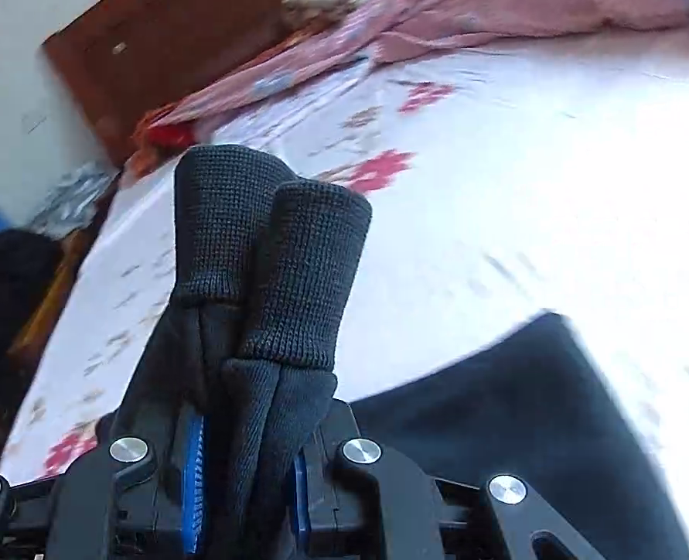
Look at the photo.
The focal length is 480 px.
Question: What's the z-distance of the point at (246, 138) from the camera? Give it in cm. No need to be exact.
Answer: ~104 cm

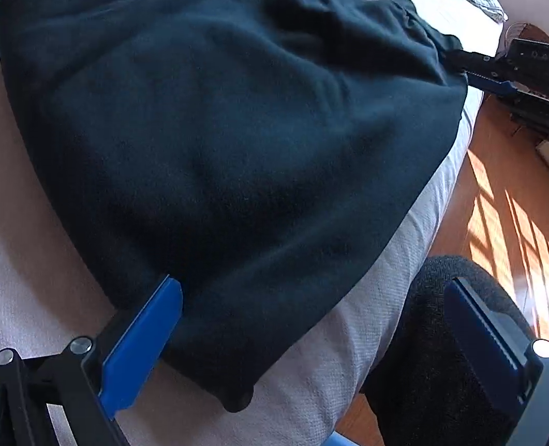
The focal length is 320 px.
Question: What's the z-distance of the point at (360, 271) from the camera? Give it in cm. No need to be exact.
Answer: ~14 cm

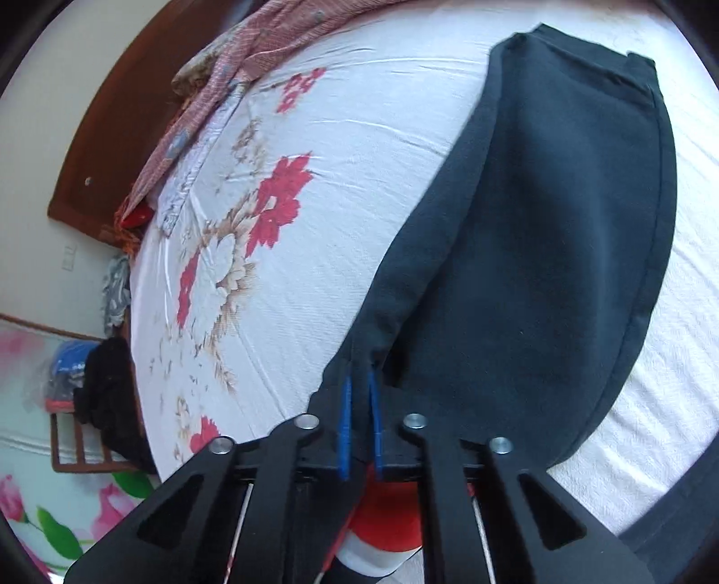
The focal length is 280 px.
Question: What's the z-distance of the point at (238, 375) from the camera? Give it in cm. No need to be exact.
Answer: ~25 cm

